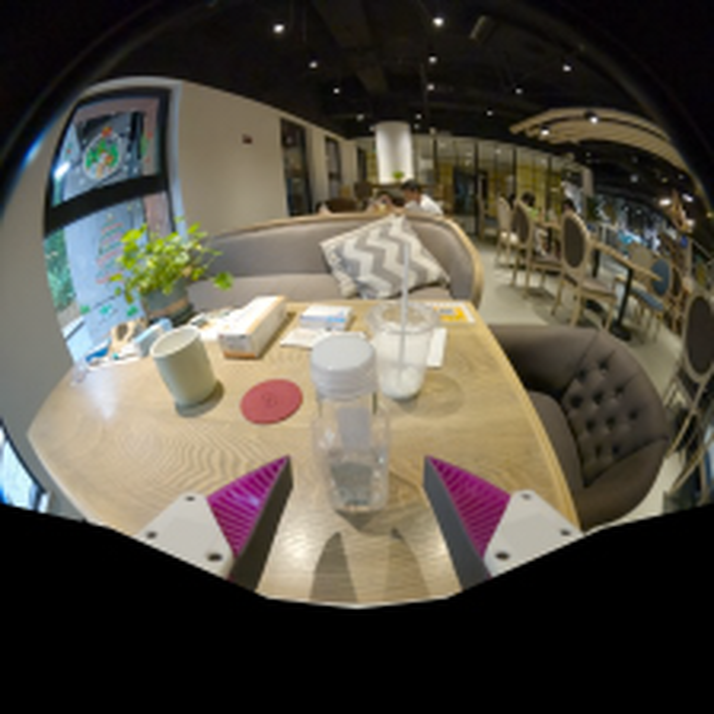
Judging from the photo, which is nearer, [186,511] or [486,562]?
[486,562]

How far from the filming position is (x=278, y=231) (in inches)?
57.18

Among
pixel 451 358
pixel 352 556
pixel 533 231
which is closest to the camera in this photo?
pixel 352 556

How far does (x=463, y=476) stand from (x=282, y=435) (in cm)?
24.6

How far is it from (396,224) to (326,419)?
128.7 centimetres

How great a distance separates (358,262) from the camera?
121.5cm

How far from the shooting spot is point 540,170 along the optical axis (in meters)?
4.044

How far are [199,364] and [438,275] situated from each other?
1089 millimetres

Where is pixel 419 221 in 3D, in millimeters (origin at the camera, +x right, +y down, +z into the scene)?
(321, -701, 1311)

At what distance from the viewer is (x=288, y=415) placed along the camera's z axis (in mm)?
345

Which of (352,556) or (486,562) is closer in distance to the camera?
(486,562)

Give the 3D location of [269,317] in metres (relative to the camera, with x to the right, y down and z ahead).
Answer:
(-0.166, -0.073, 0.504)

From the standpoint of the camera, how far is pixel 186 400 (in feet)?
1.168

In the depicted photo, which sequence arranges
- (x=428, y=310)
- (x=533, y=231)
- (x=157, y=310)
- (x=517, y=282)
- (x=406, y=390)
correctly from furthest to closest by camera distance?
(x=517, y=282) → (x=533, y=231) → (x=157, y=310) → (x=406, y=390) → (x=428, y=310)

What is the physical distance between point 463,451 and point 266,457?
22.2 cm

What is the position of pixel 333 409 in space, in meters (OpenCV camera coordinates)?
(-0.015, 0.033, 0.170)

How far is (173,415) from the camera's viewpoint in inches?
13.69

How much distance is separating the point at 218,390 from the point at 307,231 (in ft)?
4.176

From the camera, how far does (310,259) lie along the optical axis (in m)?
1.481

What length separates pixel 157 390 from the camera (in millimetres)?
400

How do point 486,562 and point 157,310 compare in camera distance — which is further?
point 157,310

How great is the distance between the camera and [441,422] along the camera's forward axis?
1.055 feet

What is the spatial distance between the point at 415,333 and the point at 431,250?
112.2cm
